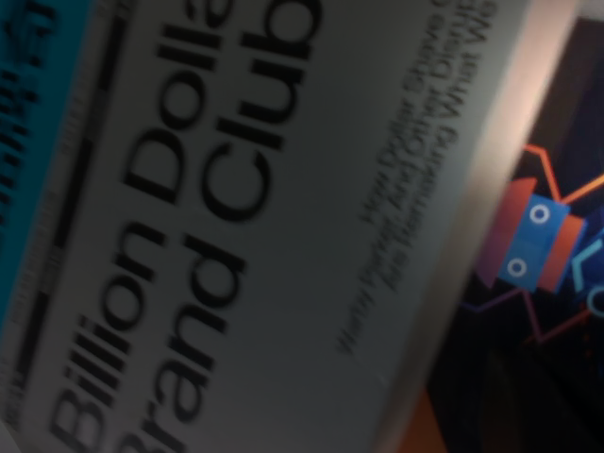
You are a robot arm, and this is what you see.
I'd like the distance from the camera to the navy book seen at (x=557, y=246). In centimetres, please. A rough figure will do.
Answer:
12 centimetres
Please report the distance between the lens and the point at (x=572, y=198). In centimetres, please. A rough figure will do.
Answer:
12 centimetres
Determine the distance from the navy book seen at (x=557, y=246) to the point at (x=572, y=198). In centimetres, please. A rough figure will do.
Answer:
1 centimetre
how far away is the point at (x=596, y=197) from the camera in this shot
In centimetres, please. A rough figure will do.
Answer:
11 centimetres
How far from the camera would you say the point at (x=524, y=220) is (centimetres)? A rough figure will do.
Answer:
12 centimetres
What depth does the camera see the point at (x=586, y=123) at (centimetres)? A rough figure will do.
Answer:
11 centimetres
